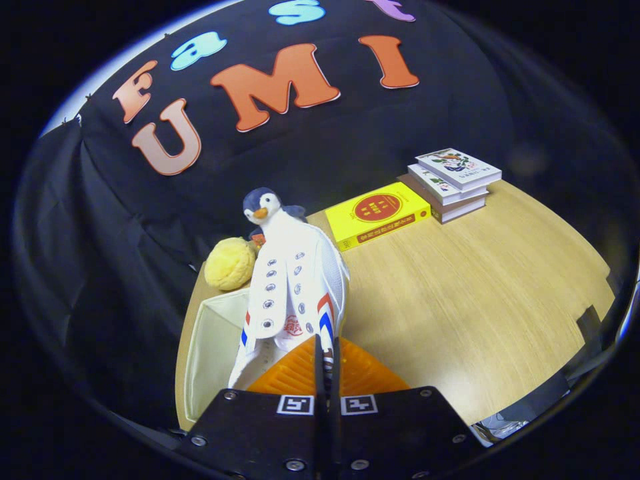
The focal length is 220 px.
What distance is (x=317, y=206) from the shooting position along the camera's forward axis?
2.736 ft

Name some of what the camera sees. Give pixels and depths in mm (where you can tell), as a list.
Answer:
- wooden table [480, 300]: 307 mm
- yellow book [377, 213]: 563 mm
- white shoe [293, 287]
- penguin plush [264, 203]: 524 mm
- yellow round plush [230, 264]: 537 mm
- open cream fabric storage box [212, 347]: 307 mm

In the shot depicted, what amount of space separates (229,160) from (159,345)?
968mm

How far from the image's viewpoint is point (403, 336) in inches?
12.50

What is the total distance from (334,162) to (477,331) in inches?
27.75

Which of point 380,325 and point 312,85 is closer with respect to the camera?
point 380,325

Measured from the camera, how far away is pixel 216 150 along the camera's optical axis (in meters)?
0.653

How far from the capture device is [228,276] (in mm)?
541

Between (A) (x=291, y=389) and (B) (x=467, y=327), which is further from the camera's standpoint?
(B) (x=467, y=327)

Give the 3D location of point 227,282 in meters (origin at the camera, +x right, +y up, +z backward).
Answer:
(-0.252, -0.129, -0.547)

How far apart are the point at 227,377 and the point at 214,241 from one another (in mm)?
757

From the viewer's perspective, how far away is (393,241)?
20.38 inches

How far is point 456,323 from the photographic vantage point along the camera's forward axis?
294 mm

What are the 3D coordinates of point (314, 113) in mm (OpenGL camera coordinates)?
(-22, 475, -604)

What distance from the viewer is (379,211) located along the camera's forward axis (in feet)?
1.863

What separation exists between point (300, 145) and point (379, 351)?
70.6cm

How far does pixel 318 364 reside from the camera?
101mm

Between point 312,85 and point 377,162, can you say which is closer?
point 312,85
